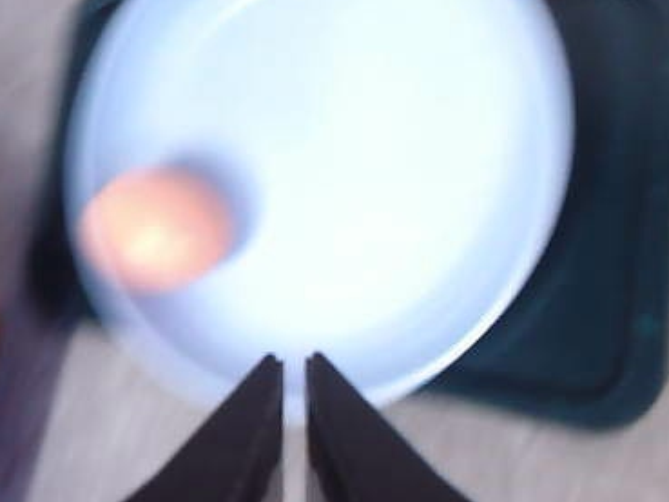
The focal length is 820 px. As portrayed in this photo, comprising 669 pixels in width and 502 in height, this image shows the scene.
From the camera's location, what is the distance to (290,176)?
32.4 cm

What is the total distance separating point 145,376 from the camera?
0.348 meters

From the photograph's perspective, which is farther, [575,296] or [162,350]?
[162,350]

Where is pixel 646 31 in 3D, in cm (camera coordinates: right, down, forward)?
(10.6, -7.5, 28.1)

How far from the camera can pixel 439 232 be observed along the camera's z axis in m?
0.299

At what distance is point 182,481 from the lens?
85 mm

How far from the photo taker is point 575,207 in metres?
0.286

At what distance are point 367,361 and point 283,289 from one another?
4.7cm

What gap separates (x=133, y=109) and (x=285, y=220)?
0.084m

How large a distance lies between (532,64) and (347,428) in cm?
19.6

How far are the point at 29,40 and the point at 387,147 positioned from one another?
0.199 metres

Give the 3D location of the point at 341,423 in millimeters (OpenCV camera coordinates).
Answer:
(1, 21, 101)

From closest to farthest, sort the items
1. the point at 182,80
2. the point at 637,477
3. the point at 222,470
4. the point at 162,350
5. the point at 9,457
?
the point at 222,470 → the point at 637,477 → the point at 162,350 → the point at 182,80 → the point at 9,457

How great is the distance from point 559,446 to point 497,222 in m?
0.077

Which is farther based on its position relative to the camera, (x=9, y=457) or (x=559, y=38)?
(x=9, y=457)

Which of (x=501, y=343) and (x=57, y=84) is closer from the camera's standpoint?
(x=501, y=343)

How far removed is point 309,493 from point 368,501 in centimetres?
2.8

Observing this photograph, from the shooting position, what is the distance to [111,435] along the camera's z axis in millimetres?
351

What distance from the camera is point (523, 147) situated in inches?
10.88

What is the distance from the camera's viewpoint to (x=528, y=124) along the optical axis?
27.4cm

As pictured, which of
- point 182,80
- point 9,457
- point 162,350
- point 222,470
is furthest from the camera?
point 9,457

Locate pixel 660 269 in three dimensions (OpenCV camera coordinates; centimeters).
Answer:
(10.4, 0.5, 27.1)

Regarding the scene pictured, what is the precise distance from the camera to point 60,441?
1.182ft
